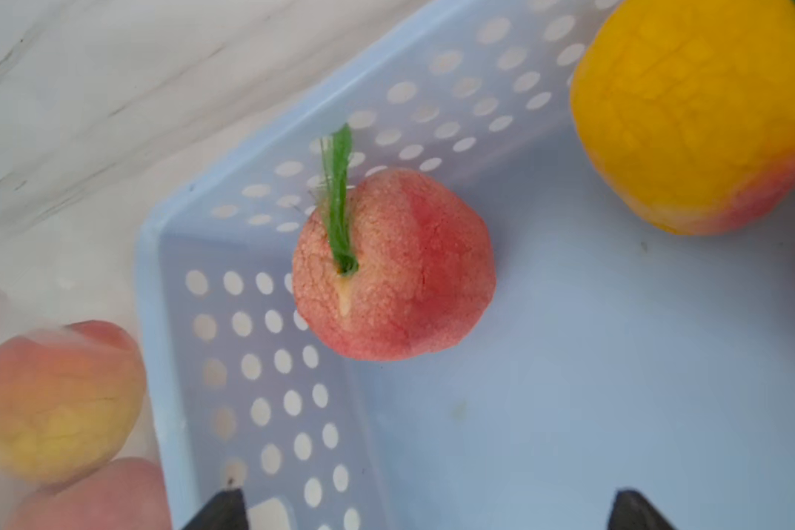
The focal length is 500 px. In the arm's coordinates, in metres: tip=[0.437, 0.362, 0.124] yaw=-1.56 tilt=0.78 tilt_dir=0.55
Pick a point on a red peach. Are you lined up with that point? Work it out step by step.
Red peach: pixel (396, 268)
Going straight down, the gripper lands at: (542, 443)
Error right in the picture: about -0.027 m
Error up in the picture: about 0.052 m
Picture right, in the arm's axes = (cos(yaw), sin(yaw)) = (cos(-1.56), sin(-1.56)) = (0.011, -1.000)
Picture up, in the arm's axes = (-sin(yaw), cos(yaw)) = (1.000, 0.011)
Move = error right * picture right + error up * picture up = -0.027 * (0.011, -1.000) + 0.052 * (1.000, 0.011) = (0.052, 0.028) m
New position = tip + move = (0.437, 0.362) + (0.052, 0.028) = (0.489, 0.390) m
Distance to move = sqrt(0.052^2 + 0.028^2) = 0.059 m
Lined up (within 0.02 m)? 0.059 >= 0.02, so no
